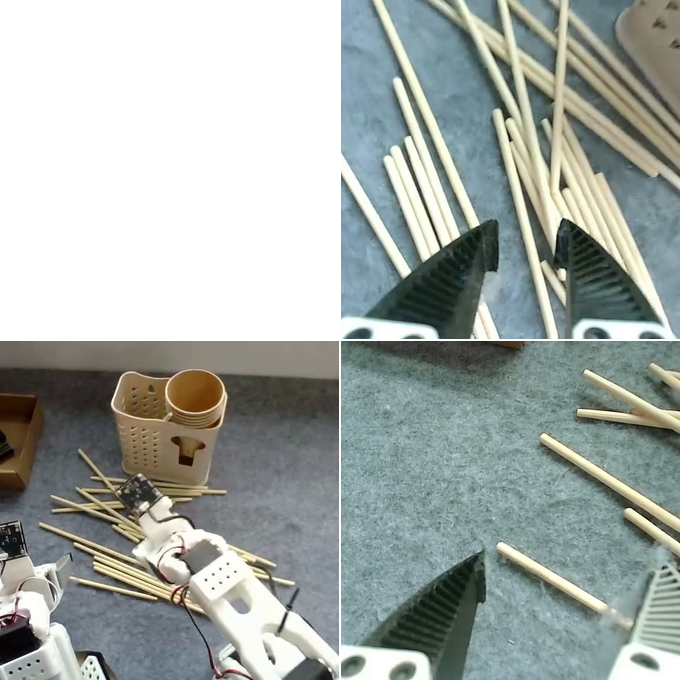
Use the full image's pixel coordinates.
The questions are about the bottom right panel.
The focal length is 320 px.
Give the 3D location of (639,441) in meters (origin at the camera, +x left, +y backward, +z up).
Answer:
(-0.075, -0.190, 0.041)

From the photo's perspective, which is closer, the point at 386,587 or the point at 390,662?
the point at 390,662

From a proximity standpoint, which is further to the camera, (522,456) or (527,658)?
(522,456)

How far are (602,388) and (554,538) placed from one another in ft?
0.31

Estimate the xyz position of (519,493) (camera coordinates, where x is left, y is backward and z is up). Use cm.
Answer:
(-0.5, -18.7, 1.0)

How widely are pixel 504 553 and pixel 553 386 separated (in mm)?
112

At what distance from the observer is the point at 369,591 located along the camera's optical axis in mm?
177

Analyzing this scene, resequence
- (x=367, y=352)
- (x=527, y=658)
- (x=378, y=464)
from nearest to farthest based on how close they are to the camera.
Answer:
1. (x=527, y=658)
2. (x=378, y=464)
3. (x=367, y=352)

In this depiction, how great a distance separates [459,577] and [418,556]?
2.93 inches

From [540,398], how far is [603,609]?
0.430 feet

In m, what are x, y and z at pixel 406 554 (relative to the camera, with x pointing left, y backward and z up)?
(0.060, -0.182, -0.025)

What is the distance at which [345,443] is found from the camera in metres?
0.21

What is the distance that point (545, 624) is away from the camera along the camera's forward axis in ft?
0.54

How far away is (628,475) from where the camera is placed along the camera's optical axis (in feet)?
0.60

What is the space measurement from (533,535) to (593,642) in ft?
0.20

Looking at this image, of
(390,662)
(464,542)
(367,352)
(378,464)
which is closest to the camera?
(390,662)

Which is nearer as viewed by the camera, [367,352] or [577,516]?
[577,516]

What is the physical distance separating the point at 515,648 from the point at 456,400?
15.5 cm

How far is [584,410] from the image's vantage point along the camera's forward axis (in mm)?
194

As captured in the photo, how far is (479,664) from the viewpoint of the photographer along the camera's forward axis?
0.16 m

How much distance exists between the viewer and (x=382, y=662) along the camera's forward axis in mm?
72

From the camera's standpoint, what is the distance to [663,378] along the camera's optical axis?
0.19 metres

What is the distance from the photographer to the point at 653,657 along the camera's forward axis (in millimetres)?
70
